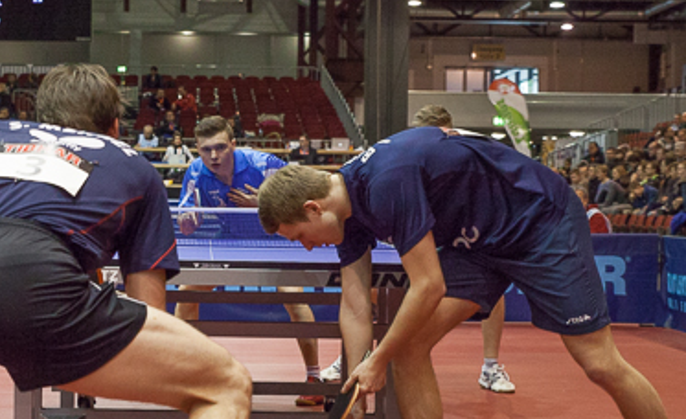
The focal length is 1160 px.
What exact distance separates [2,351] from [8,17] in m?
22.4

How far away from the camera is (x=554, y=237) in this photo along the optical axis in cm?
413

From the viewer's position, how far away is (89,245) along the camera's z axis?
2841mm

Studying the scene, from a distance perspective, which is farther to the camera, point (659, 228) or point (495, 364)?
point (659, 228)

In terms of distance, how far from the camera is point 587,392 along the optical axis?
7.52m

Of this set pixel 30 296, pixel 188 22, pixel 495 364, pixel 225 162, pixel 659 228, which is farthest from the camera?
pixel 188 22

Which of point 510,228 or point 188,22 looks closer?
point 510,228

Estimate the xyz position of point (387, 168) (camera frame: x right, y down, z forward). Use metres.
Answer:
(0.14, -0.13, 3.73)

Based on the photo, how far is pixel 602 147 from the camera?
35.6 meters

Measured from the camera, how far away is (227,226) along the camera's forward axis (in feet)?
20.7

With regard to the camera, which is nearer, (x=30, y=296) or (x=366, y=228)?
(x=30, y=296)

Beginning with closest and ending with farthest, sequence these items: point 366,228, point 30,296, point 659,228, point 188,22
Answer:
point 30,296 < point 366,228 < point 659,228 < point 188,22

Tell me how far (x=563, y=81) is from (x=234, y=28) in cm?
1221

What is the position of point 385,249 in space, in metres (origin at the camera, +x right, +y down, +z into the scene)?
(0.20, 0.19, 5.56)

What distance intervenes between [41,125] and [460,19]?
116 ft

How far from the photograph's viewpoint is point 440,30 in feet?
139

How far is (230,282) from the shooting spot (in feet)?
14.3

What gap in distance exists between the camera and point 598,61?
42299 millimetres

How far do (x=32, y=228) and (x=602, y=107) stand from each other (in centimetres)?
3732

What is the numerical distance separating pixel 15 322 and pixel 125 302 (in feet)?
0.97

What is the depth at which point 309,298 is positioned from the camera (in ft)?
16.8

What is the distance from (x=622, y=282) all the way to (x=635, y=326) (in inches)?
17.7

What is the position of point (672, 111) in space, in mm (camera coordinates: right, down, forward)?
(9292, -2759, 34432)
